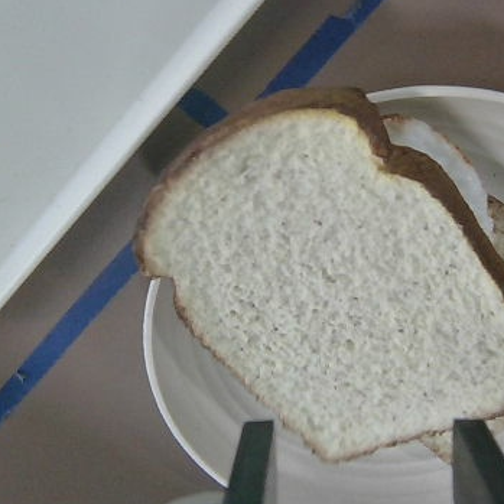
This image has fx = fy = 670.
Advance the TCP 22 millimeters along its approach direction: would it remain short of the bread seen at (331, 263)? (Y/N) Y
